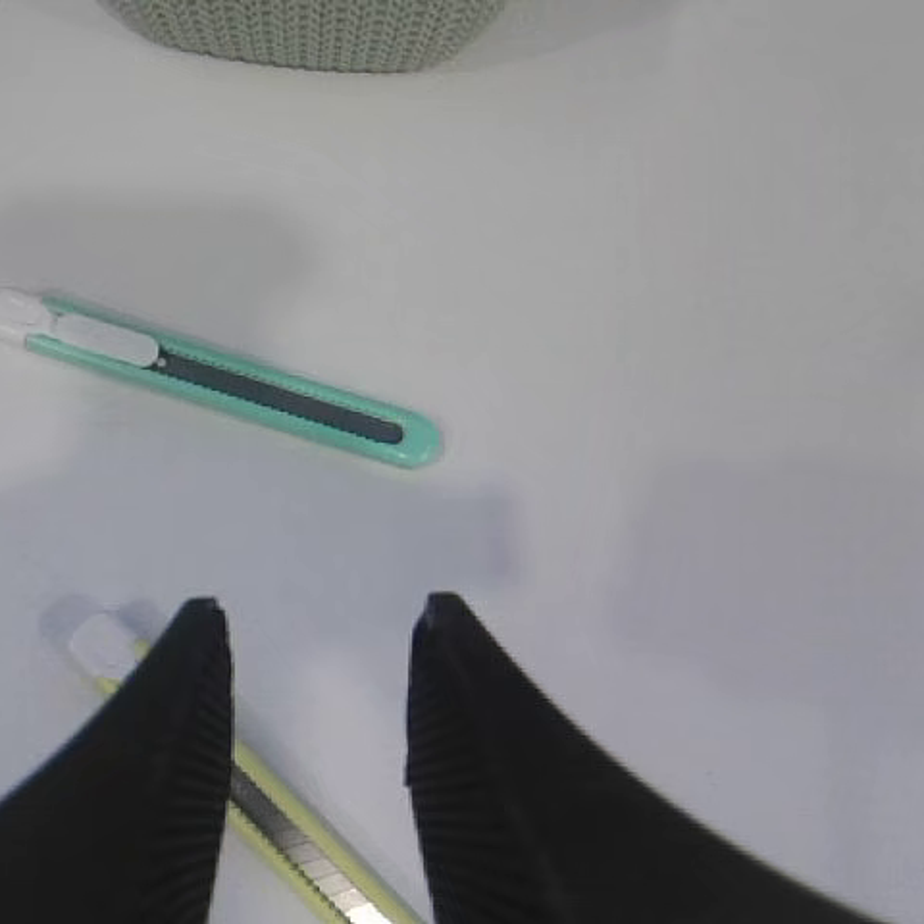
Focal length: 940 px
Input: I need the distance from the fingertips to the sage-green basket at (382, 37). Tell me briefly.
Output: 20.3 centimeters, roughly.
